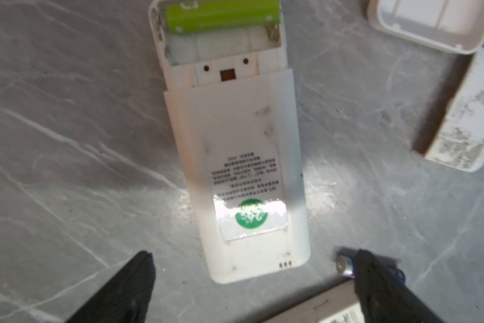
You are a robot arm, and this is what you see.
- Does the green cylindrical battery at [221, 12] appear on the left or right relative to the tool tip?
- Left, judging by the image.
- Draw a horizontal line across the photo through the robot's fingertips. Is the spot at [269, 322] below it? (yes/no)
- Yes.
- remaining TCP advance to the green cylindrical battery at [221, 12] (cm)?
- Approx. 3.9 cm.
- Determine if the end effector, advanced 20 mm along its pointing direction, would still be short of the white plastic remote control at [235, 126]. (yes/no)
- yes
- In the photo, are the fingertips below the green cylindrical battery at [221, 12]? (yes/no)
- Yes.
